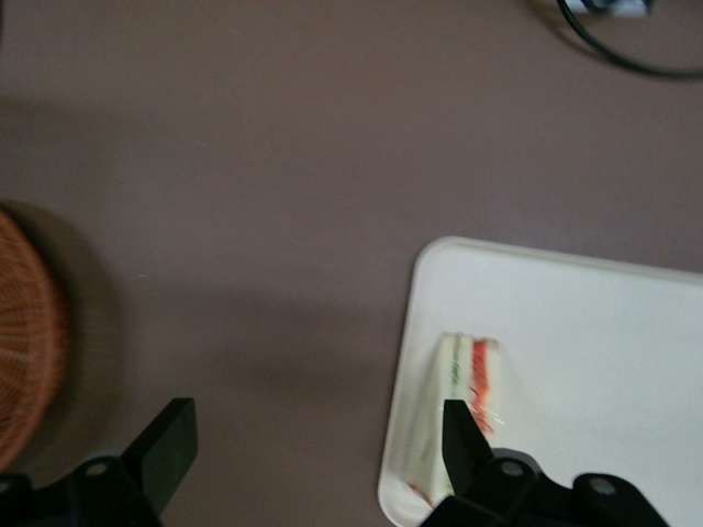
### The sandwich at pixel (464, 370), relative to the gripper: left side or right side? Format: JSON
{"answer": "right"}

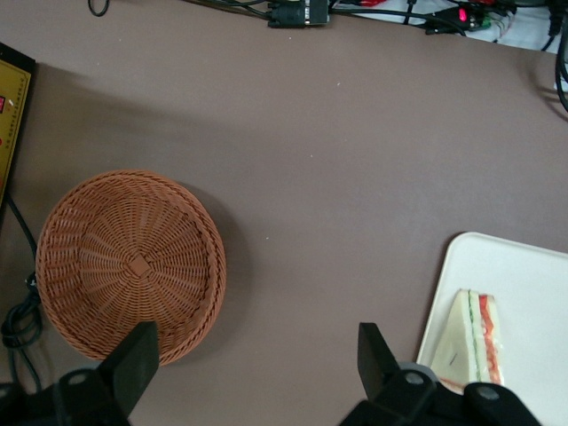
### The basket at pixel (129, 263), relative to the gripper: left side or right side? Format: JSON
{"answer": "left"}

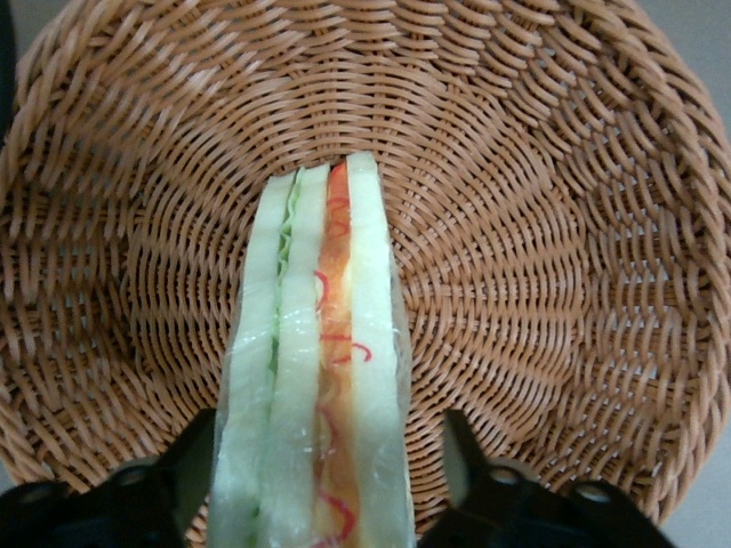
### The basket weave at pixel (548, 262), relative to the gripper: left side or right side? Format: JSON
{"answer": "right"}

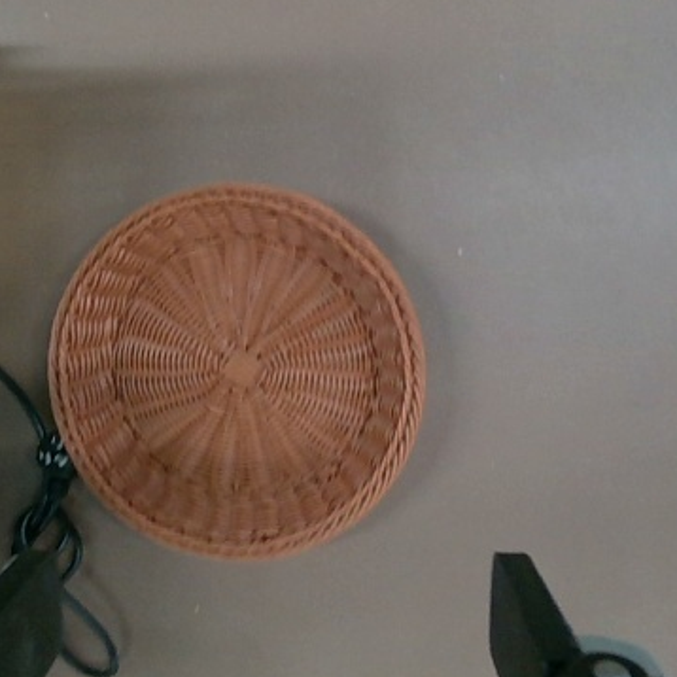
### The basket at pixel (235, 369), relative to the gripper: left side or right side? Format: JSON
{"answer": "left"}

